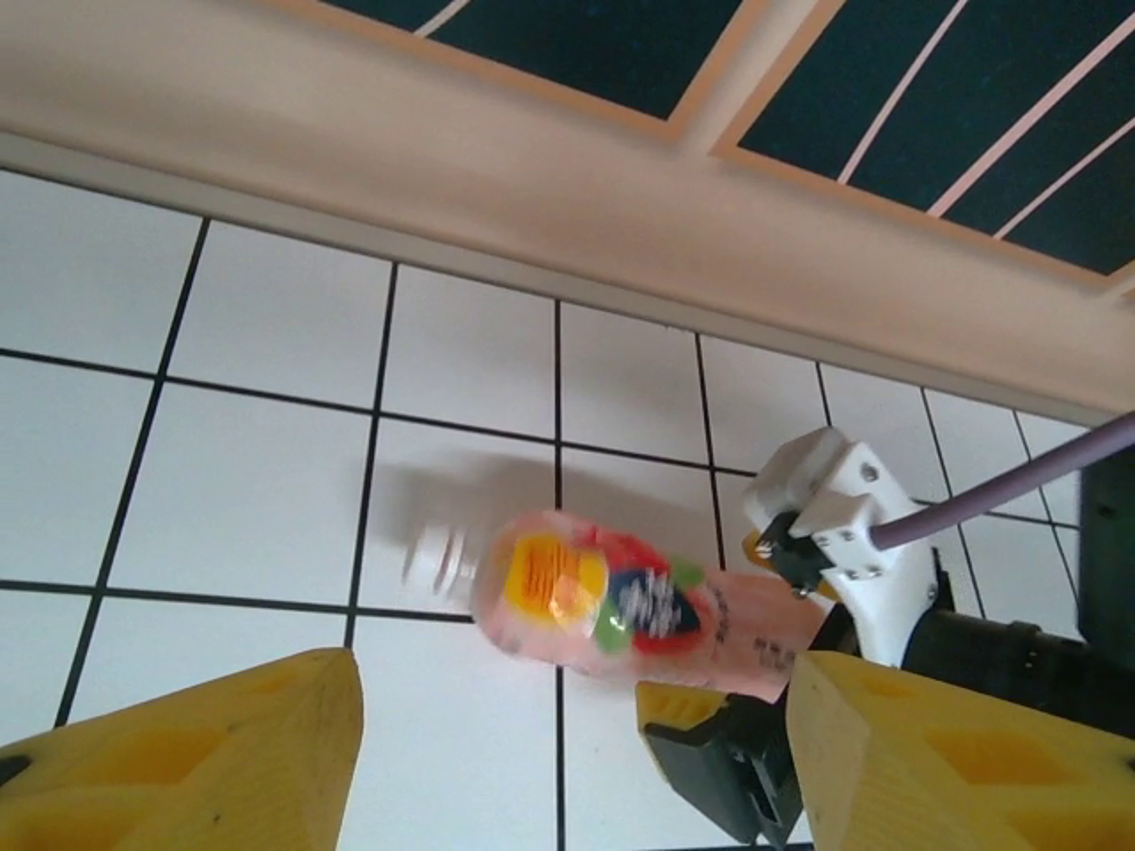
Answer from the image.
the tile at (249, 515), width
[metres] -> I'd put it at 0.094 metres.
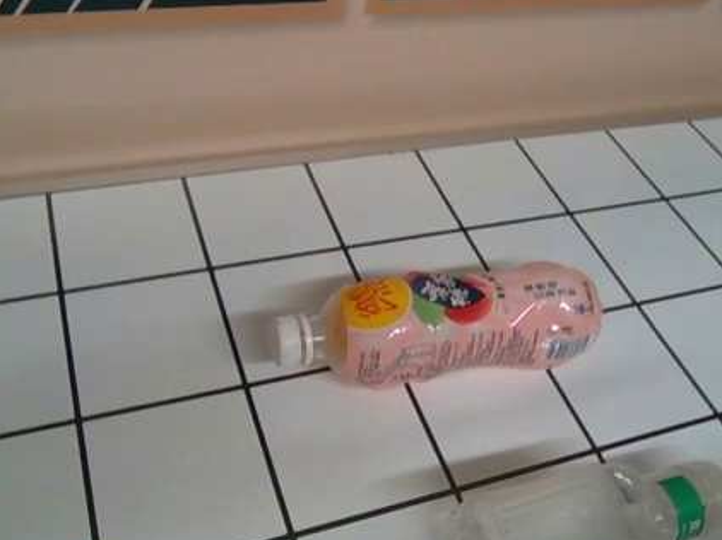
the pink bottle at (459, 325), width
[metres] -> I'd put it at 0.063 metres.
